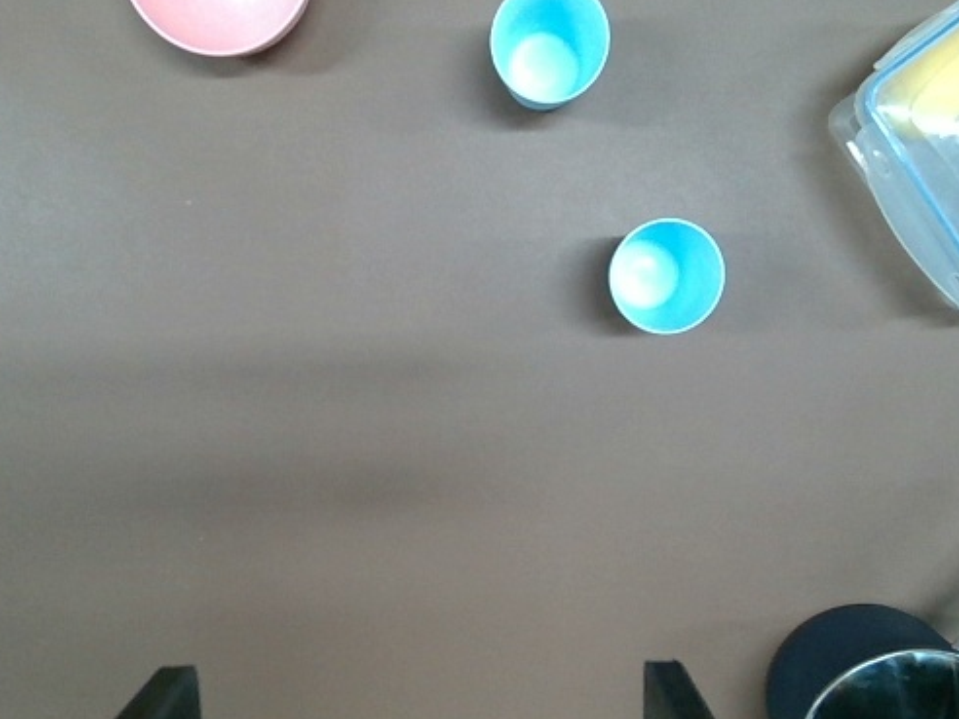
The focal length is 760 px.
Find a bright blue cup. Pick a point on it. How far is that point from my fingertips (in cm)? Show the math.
Where the fingertips would meet: at (425, 673), depth ~ 16.4 cm
Bright blue cup: at (550, 26), depth ~ 54.7 cm
Forward = object depth - fingertip depth = 54.7 - 16.4 = 38.3 cm
Right of the fingertips ~ 6.6 cm
Down from the fingertips ~ -33.1 cm
Distance = sqrt(forward**2 + right**2 + down**2) = sqrt(38.3**2 + 6.6**2 + (-33.1)**2) = 51.0 cm
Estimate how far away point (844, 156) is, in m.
0.56
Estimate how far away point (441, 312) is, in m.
0.59
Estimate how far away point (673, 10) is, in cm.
54.9
